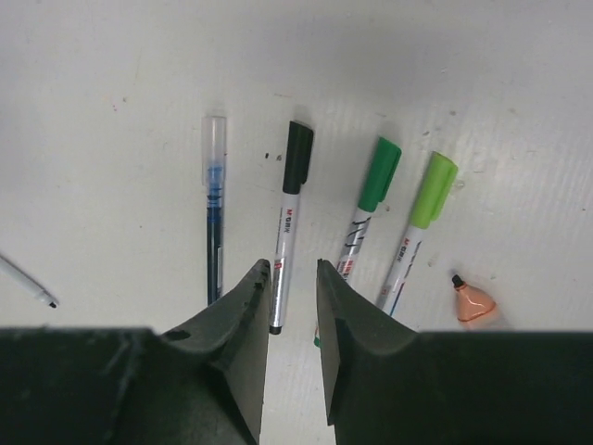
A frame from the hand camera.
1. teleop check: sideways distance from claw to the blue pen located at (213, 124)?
Close to 5.1 centimeters left.
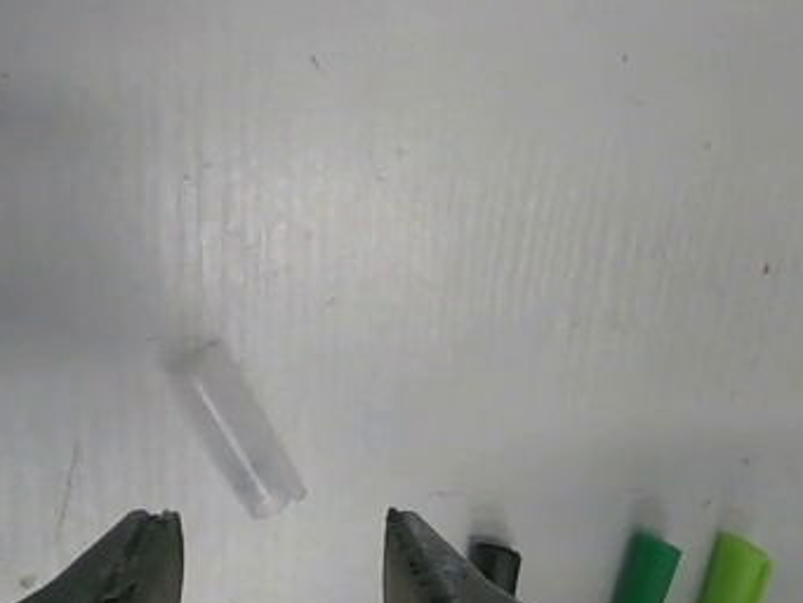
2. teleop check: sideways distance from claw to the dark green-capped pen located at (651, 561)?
Close to 10.2 centimeters right.
